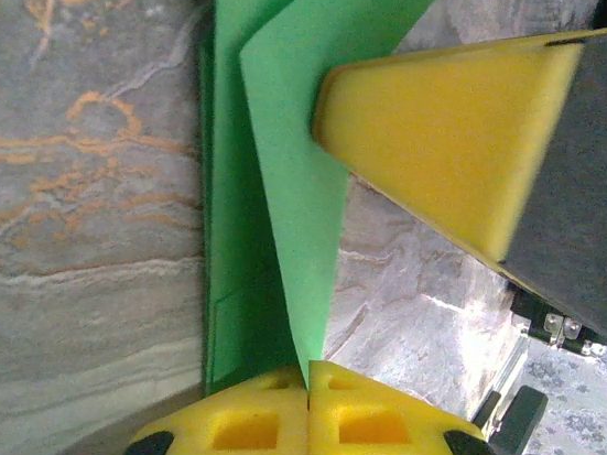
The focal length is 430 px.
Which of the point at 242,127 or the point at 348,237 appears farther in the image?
the point at 348,237

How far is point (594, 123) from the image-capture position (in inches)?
2.49

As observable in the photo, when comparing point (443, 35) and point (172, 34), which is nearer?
point (172, 34)

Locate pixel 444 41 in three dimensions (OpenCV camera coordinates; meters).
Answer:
(0.043, -0.057, 0.131)

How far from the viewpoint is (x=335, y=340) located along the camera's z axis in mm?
129

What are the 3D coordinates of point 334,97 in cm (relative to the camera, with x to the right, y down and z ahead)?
(0.6, -2.4, 7.8)

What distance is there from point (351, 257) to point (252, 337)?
42 mm

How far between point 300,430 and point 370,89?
5.6 cm

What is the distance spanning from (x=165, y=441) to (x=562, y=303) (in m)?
0.069

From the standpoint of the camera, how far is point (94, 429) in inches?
2.72

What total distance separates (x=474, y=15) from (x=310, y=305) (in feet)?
0.371

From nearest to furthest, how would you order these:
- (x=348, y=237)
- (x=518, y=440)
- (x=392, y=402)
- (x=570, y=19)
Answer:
1. (x=392, y=402)
2. (x=348, y=237)
3. (x=570, y=19)
4. (x=518, y=440)

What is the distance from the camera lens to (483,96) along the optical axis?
0.210 feet

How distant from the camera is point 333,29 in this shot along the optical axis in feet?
0.261

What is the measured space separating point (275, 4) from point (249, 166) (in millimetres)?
27

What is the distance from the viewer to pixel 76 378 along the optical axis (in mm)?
64

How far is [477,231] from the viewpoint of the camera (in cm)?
6.7

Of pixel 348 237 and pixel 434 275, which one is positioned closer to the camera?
pixel 348 237

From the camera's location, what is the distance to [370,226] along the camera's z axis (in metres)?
0.126

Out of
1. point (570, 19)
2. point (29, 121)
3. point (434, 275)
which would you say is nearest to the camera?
point (29, 121)

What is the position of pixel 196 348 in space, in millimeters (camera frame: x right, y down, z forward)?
(-21, 23, 83)

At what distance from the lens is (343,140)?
0.257ft

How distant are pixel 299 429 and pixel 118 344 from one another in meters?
0.031
